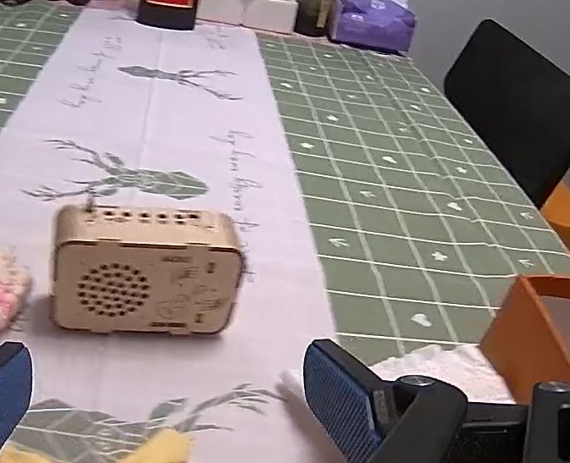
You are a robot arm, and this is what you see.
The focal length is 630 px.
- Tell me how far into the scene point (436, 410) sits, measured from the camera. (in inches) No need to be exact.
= 4
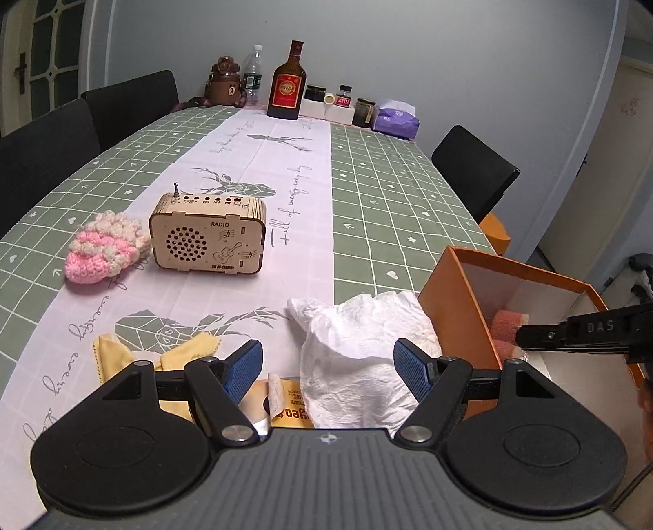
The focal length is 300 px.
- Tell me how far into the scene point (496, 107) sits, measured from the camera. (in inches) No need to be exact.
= 36
